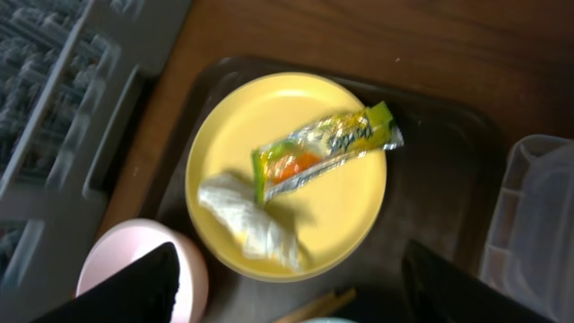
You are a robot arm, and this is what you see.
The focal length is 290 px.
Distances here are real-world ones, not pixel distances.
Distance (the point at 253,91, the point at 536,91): 9.7 inches.
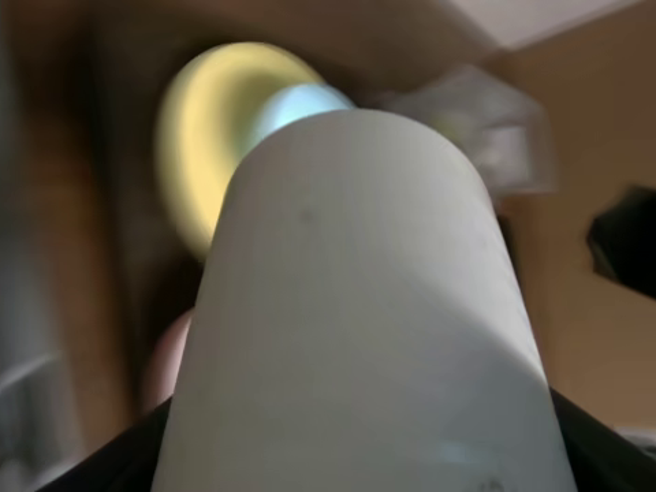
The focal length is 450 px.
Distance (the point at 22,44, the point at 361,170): 9.6 inches.
